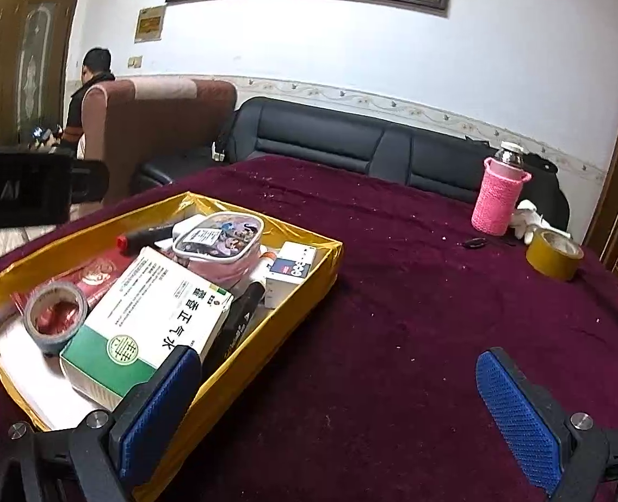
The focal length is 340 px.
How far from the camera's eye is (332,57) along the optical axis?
5.483ft

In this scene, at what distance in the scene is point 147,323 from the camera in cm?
17.5

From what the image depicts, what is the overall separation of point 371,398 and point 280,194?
437mm

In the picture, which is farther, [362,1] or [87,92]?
[362,1]

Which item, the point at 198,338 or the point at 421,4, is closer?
the point at 198,338

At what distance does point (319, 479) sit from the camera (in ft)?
0.546

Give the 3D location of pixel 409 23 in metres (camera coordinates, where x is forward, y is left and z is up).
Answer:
(1.453, -0.521, 1.248)

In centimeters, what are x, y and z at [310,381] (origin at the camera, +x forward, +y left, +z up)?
(23.9, 0.0, -9.8)

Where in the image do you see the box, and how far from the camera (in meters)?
(153, 316), 0.180 meters

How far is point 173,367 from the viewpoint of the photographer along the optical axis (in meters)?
0.094

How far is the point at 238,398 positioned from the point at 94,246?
0.751 feet

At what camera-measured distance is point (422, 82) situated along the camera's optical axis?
61.91 inches

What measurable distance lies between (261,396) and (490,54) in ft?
6.309

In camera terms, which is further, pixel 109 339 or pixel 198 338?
pixel 198 338

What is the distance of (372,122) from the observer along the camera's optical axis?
1.603 m

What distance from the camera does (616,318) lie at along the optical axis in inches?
14.13

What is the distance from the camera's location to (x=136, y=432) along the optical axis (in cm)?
6.6

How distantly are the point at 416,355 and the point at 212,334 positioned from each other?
7.10 inches
